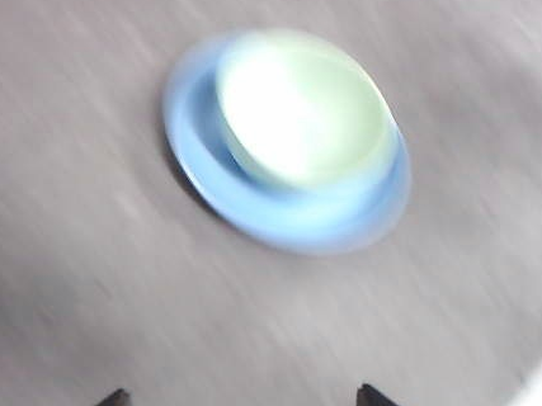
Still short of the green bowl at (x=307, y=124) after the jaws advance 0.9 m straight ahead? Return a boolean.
false
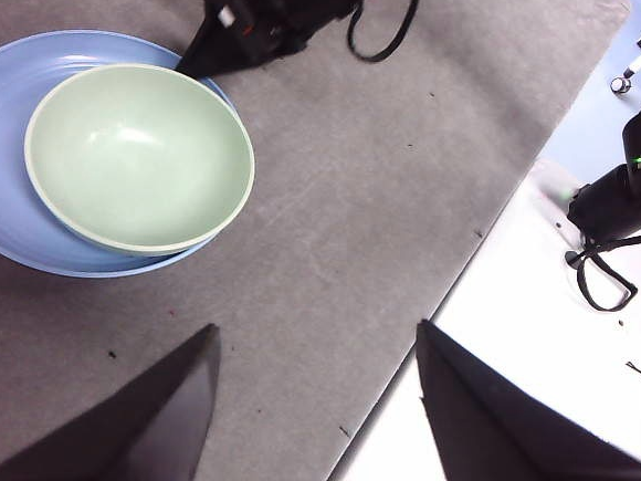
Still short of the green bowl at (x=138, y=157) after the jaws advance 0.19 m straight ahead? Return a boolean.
true
